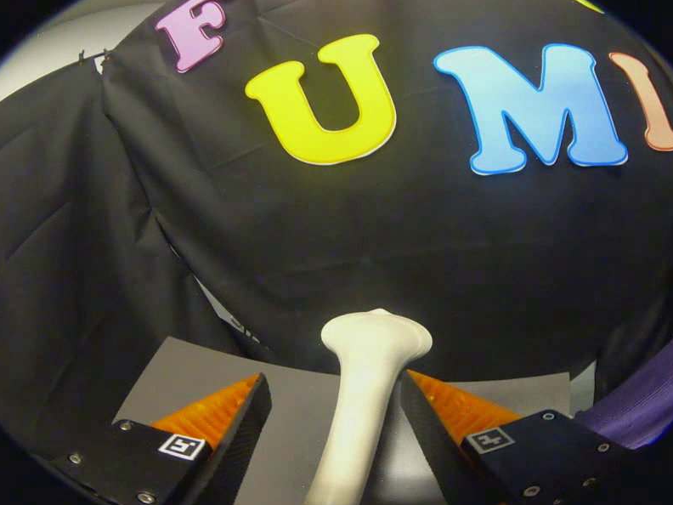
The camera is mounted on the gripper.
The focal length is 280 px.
**Question:** Let me know the depth of the spot at pixel x=306, y=380. I need it in cm. Leave out the unit.
**Answer:** 24.5

**Question:** Estimate the distance from the camera to the spot at pixel x=279, y=289. I need it in cm. Leave out the unit.
**Answer:** 77.1

**Question:** Distance, the spot at pixel x=306, y=380 to the spot at pixel x=279, y=289? I need it in cm. Leave out the unit.
**Answer:** 54.3

**Question:** Is it the spot at pixel x=189, y=429 or the spot at pixel x=356, y=170 that's closer to the camera?
**Answer:** spot at pixel x=189, y=429

**Question:** How much distance lies between the spot at pixel x=492, y=75 and the spot at pixel x=466, y=234, point to point? I need it in cm. Leave out the unit.
**Answer:** 37.4

**Question:** Let me know whether the spot at pixel x=308, y=188 is farther from the camera than 30 centimetres. Reply YES or NO.
**Answer:** YES

**Question:** Next, the distance between the spot at pixel x=308, y=188 and the spot at pixel x=189, y=429. I need it in cm. Leave out the unit.
**Answer:** 60.0

**Question:** From the camera, how far is the spot at pixel x=466, y=234? I need it in cm. Leave out the unit.
**Answer:** 52.8

